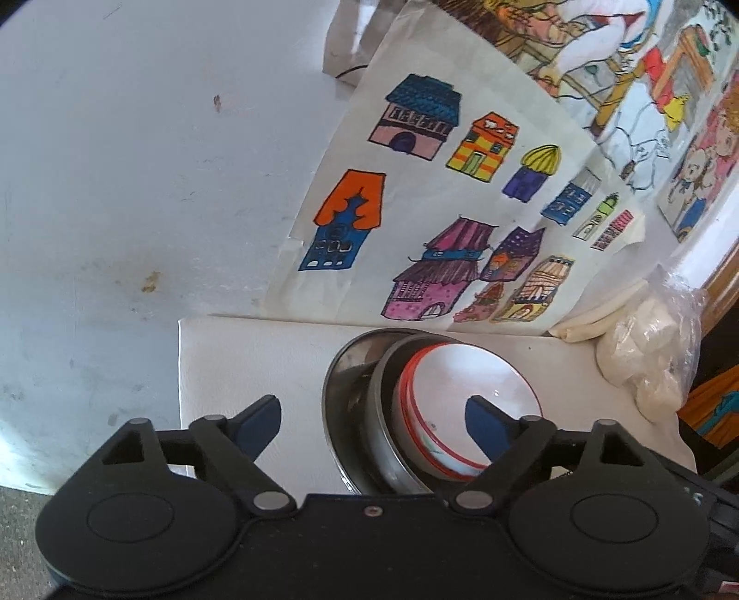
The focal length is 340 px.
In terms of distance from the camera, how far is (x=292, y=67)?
0.421 feet

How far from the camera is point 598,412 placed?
0.37 meters

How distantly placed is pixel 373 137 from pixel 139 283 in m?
0.17

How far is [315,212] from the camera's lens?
198 mm

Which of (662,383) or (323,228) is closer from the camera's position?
(323,228)

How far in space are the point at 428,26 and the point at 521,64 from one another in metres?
0.07

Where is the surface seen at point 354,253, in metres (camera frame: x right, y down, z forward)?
(-0.013, -0.045, 0.235)

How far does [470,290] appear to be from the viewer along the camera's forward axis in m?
0.31

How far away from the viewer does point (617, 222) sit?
1.000 feet

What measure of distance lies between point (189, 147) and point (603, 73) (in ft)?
0.91

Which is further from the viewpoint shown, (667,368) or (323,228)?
(667,368)

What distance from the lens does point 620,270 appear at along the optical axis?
39.5 centimetres

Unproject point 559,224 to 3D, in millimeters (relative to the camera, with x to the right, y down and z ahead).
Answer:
(172, -87, 277)

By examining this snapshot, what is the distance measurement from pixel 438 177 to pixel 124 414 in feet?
1.22

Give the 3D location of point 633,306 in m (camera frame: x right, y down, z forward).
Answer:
(0.389, -0.019, 0.409)

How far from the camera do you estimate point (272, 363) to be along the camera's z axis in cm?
22.6

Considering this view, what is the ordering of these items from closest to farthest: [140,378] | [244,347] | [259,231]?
[259,231] → [244,347] → [140,378]

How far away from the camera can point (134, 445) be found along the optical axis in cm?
7.6

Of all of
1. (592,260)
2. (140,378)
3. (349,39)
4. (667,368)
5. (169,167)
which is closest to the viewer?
(349,39)

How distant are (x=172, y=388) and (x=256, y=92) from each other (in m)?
0.26

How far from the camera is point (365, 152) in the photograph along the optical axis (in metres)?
0.18

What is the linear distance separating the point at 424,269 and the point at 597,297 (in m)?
0.32
